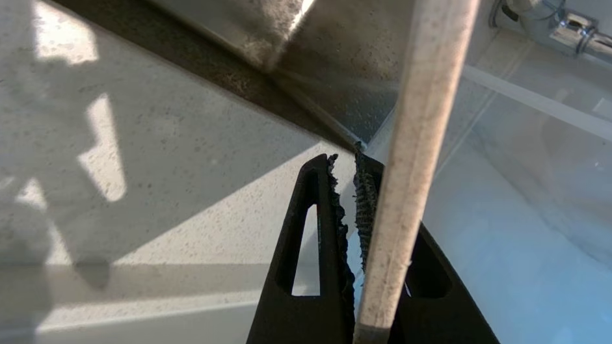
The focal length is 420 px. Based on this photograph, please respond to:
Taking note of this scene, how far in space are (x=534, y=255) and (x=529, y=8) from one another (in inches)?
10.93

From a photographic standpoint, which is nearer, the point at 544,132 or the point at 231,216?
the point at 231,216

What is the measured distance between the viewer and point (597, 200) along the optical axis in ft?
1.555

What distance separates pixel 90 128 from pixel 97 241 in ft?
0.306

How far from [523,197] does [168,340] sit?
0.426 m

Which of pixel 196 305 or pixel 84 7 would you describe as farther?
pixel 196 305

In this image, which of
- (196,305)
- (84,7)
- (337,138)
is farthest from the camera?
(337,138)

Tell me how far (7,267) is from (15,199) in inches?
2.01

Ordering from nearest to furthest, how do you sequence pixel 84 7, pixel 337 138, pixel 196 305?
pixel 84 7, pixel 196 305, pixel 337 138

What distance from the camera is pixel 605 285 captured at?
0.455 meters

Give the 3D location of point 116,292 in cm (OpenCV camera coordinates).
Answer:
(-13.5, 8.6, 29.7)

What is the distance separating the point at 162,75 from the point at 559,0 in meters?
0.424

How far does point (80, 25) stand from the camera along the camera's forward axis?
210 mm

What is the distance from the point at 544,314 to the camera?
1.558ft

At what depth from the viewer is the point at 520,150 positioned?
519 mm

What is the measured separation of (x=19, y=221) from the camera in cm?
24.8

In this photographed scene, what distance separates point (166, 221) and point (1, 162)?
128 millimetres

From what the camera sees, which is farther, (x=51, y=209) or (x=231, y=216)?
(x=231, y=216)

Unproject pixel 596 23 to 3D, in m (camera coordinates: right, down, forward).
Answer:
(0.312, -0.160, 0.456)

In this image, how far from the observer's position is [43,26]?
0.200m

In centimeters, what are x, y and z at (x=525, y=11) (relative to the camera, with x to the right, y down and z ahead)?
(23.8, -17.5, 46.4)

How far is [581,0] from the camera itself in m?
0.521

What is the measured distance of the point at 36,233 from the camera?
0.259 m
